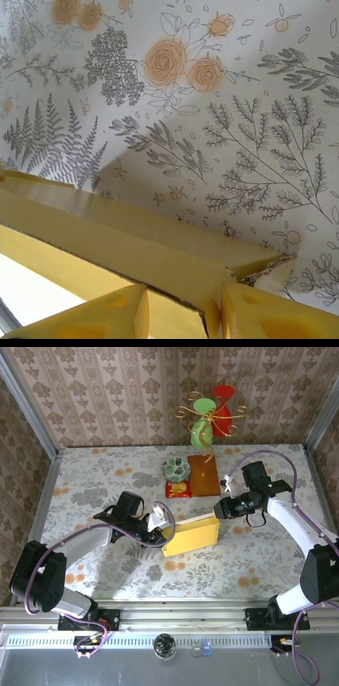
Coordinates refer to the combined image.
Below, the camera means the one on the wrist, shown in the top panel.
I'd like to know the distance between pixel [314, 107] and the paper box near [77, 224]. Report lengths in millimetres.
=> About 171 millimetres.
Please compare the paper box near [77, 224] and pixel [187, 67] and say which is nearer to the camera.
=> The paper box near [77, 224].
What's the depth to pixel [185, 229] in millimetres?
=> About 225 millimetres.
Does the camera see pixel [284, 325] at a greater distance than pixel [248, 8]?
=> Nope.
Check whether the distance from the camera to pixel [314, 107] exceeds 500 millimetres.
=> Nope.
the depth at pixel [334, 197] in millimetres?
=> About 210 millimetres.
Report the depth value at pixel [122, 248]. Report lengths in millimetres.
=> About 120 millimetres.
If you measured straight from pixel [187, 67] to pixel [122, 248] with a ruler, what would you get in millimetres?
=> About 190 millimetres.
